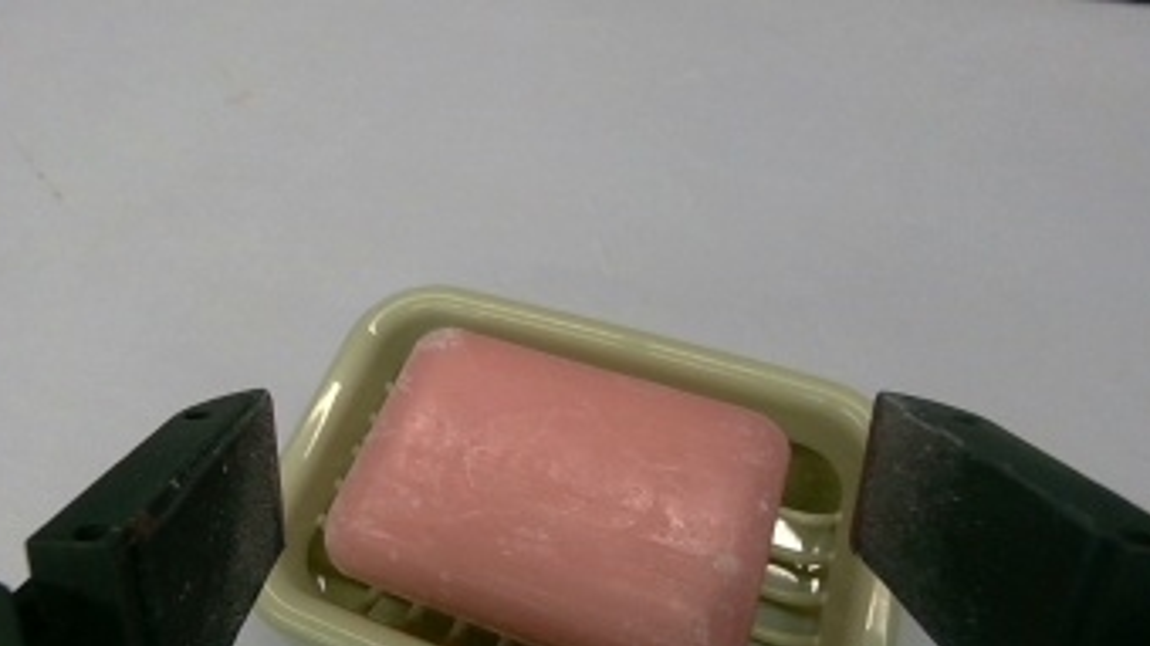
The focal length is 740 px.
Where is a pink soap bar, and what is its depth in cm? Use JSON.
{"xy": [559, 498], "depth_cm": 13.0}
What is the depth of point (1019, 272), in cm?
19.9
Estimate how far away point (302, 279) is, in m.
0.22
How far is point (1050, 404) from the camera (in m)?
0.18
